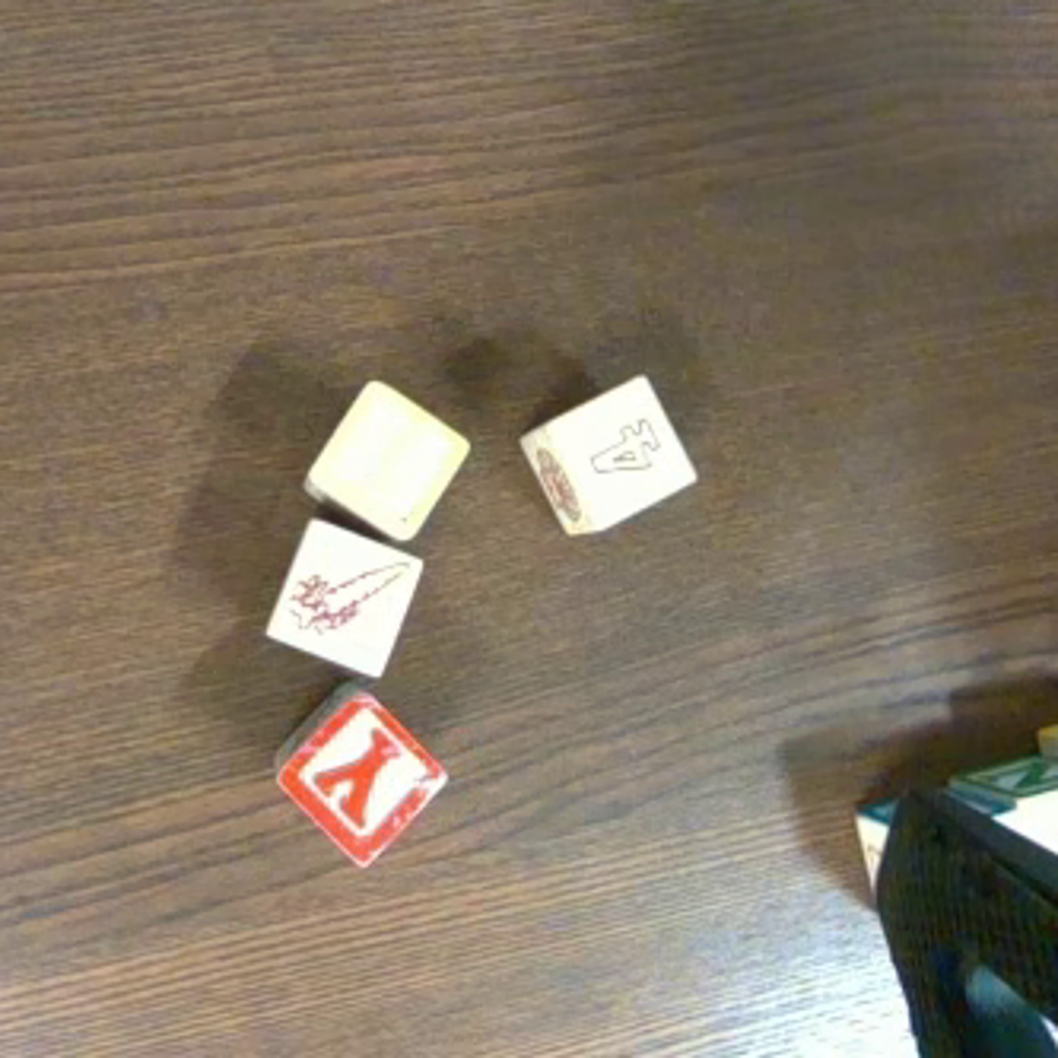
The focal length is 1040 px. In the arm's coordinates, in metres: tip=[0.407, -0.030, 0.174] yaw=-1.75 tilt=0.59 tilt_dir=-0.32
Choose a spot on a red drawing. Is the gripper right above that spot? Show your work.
Red drawing: pixel (341, 595)
Going straight down, the gripper lands at: (321, 705)
Gap right in the image: about 0.004 m
Gap up in the image: about 0.027 m
Image right, in the arm's axes = (cos(yaw), sin(yaw)) = (cos(-1.75), sin(-1.75)) = (-0.178, -0.984)
Image up, in the arm's axes = (-sin(yaw), cos(yaw)) = (0.984, -0.178)
Move = gap right * image right + gap up * image up = 0.004 * (-0.178, -0.984) + 0.027 * (0.984, -0.178) = (0.026, -0.009) m
Target = tip + move = (0.407, -0.030) + (0.026, -0.009) = (0.433, -0.039) m
Distance to move = sqrt(0.026^2 + (-0.009)^2) = 0.028 m
Lined up (within 0.02 m)? 0.028 >= 0.02, so no
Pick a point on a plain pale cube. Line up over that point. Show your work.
Plain pale cube: pixel (389, 459)
Going straight down, the gripper lands at: (321, 705)
Gap right in the image: about 0.016 m
Gap up in the image: about 0.060 m
Image right, in the arm's axes = (cos(yaw), sin(yaw)) = (cos(-1.75), sin(-1.75)) = (-0.178, -0.984)
Image up, in the arm's axes = (-sin(yaw), cos(yaw)) = (0.984, -0.178)
Move = gap right * image right + gap up * image up = 0.016 * (-0.178, -0.984) + 0.060 * (0.984, -0.178) = (0.056, -0.026) m
Target = tip + move = (0.407, -0.030) + (0.056, -0.026) = (0.463, -0.056) m
Distance to move = sqrt(0.056^2 + (-0.026)^2) = 0.062 m
Lined up already (within 0.02 m)? 0.062 >= 0.02, so no
